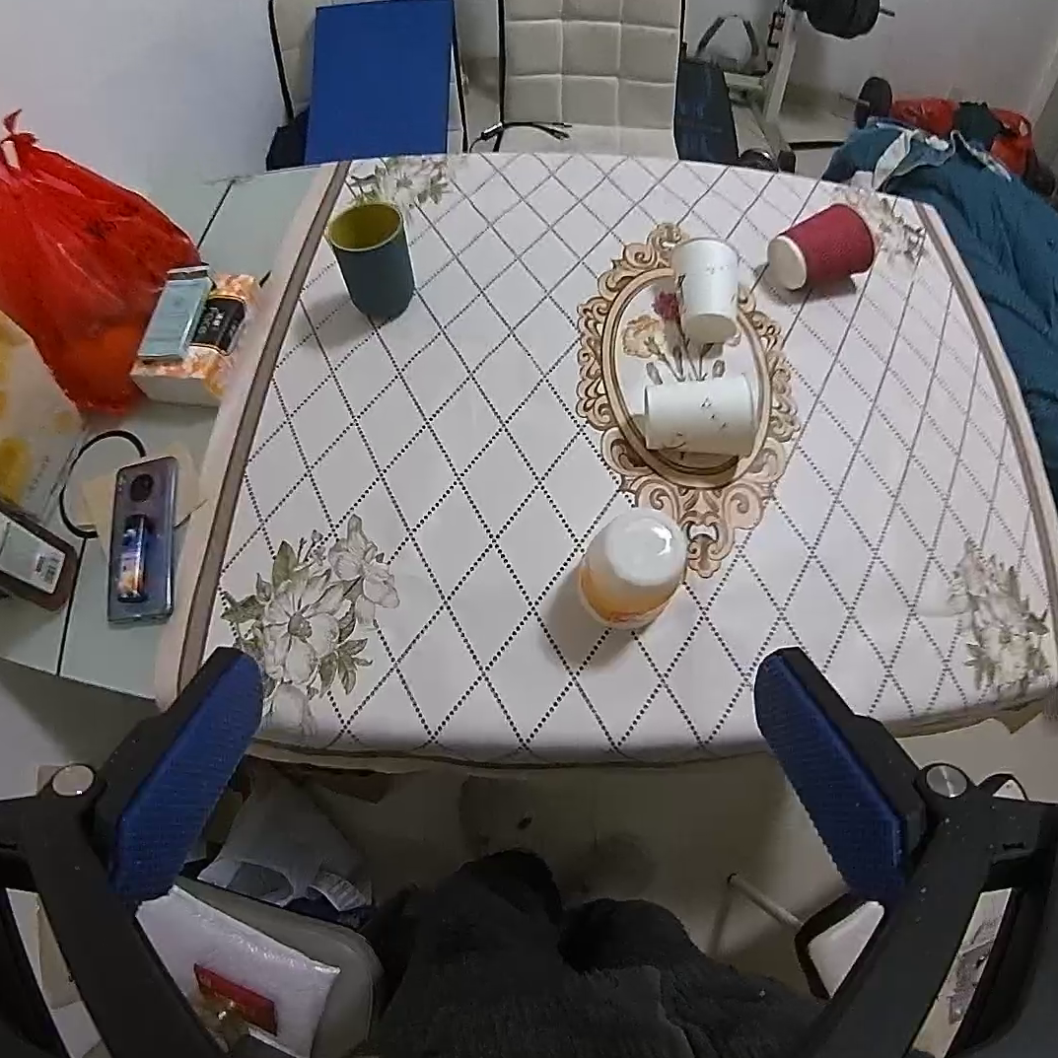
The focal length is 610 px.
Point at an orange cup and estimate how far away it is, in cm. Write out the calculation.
Pixel: (632, 572)
Edges: (590, 543), (674, 596)
Span in the image = √((674 − 590)² + (596 − 543)²) = 99 px
Actual span ≈ 6.6 cm
Depth = focal length × actual span ÷ span in the image = 610 × 6.6 ÷ 99 = 40.7 cm
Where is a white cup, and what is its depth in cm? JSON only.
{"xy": [706, 289], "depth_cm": 52.7}
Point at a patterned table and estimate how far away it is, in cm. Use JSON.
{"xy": [462, 417], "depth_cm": 53.8}
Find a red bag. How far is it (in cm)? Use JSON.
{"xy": [58, 240], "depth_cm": 44.6}
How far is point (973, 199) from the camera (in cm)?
121.1
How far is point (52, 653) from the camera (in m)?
0.445
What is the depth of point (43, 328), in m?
0.481
